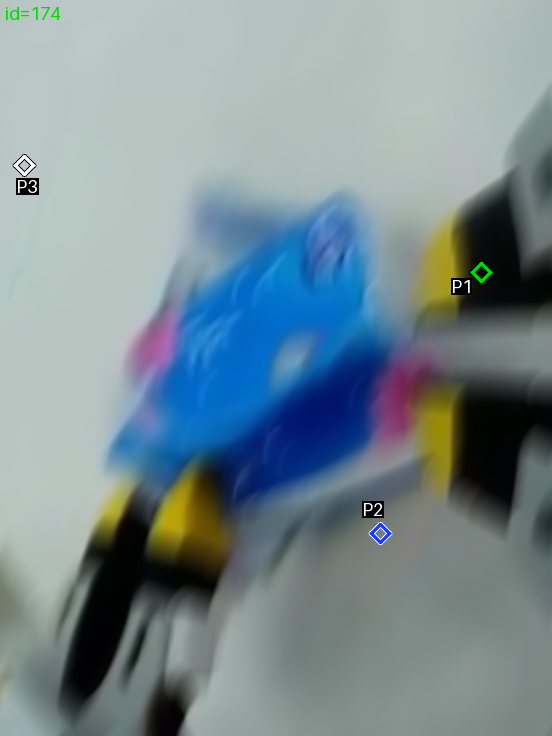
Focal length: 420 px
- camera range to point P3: 35.5 centimeters.
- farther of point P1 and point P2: Point P2.
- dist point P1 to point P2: 14.9 centimeters.
